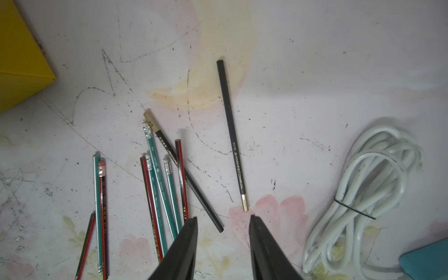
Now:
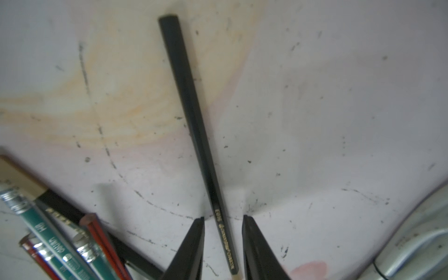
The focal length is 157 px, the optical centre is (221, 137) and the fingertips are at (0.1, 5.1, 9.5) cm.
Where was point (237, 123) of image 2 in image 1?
[243, 100]
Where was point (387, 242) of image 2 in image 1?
[340, 181]
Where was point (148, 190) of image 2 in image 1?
[202, 133]
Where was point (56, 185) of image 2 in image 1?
[163, 128]
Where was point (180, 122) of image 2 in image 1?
[220, 99]
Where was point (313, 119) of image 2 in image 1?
[277, 98]
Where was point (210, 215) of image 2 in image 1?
[229, 151]
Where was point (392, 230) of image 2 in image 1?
[339, 171]
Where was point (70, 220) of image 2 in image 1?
[166, 145]
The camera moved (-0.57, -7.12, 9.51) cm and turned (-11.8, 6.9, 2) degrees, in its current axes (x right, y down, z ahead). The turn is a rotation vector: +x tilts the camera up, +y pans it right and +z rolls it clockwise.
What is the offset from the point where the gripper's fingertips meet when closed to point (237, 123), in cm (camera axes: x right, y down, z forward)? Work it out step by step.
Same point in image 1: (243, 100)
Lens distortion: small
With the camera's turn undone = (243, 100) rotated by (11.8, -6.9, -2) degrees = (223, 64)
Disparity in y = 64 - 123 = -59 px
Pixels from centre = 64 - 137 = -73 px
Depth = (focal length * move down - pixels from centre * move ahead) / disparity = (157 * (-7.12) - (-73) * 9.51) / (-59) = (-1117.84 - (-694.23)) / (-59) = -423.61 / (-59) = 7.2 cm
Right of the camera = (x - centre x) * depth / focal length = (237 - 221) * 7.2 / 157 = 0.7 cm
Down from the camera = (y - centre y) * depth / focal length = (123 - 137) * 7.2 / 157 = -0.6 cm
From the fingertips = (right, down, depth) - fingertips = (0.7, -0.6, 7.2) - (0.1, 5.1, 9.5) = (0.6, -5.7, -2.3) cm
Between the fingers? no
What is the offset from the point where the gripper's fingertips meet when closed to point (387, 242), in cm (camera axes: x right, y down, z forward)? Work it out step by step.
Same point in image 1: (340, 181)
Lens distortion: small
With the camera's turn undone = (340, 181) rotated by (11.8, -6.9, -2) degrees = (310, 142)
Disparity in y = 142 - 242 = -100 px
Pixels from centre = 142 - 137 = 5 px
Depth = (focal length * move down - pixels from centre * move ahead) / disparity = (157 * (-7.12) - 5 * 9.51) / (-100) = (-1117.84 - 47.55) / (-100) = -1165.39 / (-100) = 11.7 cm
Right of the camera ~ 12.4 cm
Down from the camera ~ 7.4 cm
From the fingertips = (right, down, depth) - fingertips = (12.4, 7.4, 11.7) - (0.1, 5.1, 9.5) = (12.3, 2.3, 2.2) cm
Between the fingers? no
